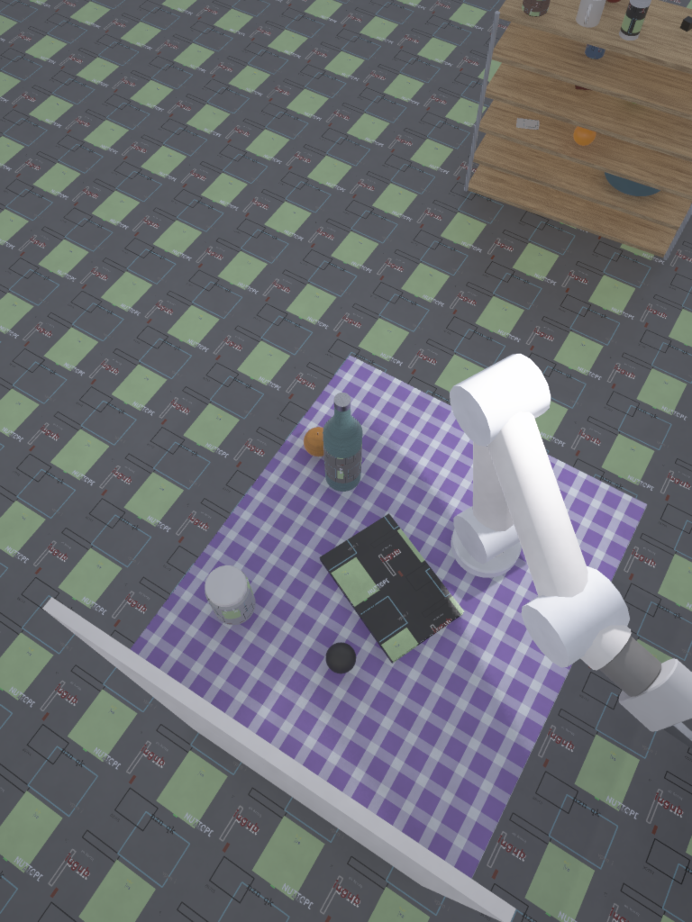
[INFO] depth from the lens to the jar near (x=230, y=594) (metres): 1.34
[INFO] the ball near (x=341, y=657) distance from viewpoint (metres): 1.36
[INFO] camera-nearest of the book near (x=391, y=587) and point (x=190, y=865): book near (x=391, y=587)
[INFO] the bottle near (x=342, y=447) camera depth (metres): 1.40
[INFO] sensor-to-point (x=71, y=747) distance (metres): 2.13
